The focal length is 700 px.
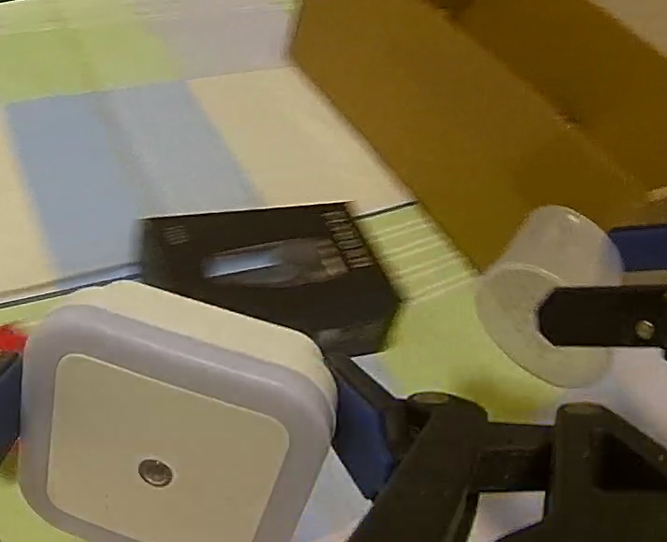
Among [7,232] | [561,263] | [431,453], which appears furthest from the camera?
[7,232]

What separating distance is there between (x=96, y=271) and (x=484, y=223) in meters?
0.246

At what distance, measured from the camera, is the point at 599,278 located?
25.2cm

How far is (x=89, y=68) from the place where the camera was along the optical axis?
50.1 centimetres

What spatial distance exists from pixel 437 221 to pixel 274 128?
0.142 m

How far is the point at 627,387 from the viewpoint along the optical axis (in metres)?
0.439

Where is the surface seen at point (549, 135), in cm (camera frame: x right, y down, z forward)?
(12.8, -7.4, 38.7)

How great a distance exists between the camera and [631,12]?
979mm

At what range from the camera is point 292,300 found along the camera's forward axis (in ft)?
1.147

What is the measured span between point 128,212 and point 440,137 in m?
0.212

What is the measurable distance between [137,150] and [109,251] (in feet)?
0.318

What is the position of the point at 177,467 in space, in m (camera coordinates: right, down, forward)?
(-0.028, 0.037, 0.125)

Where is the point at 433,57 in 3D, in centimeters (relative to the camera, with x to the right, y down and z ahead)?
(7.0, -13.8, 44.5)

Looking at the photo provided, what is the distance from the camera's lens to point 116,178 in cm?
43.2

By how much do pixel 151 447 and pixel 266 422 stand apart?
0.074 ft

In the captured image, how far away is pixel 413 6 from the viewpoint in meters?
0.445

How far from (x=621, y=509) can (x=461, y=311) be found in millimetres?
374

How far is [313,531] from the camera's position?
0.314 m

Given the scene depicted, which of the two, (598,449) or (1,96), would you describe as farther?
(1,96)

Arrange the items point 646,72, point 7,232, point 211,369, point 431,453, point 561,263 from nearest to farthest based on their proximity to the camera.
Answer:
point 431,453
point 211,369
point 561,263
point 7,232
point 646,72

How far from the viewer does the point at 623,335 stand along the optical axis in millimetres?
205

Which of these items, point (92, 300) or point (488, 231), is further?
point (488, 231)

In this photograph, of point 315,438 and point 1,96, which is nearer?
point 315,438
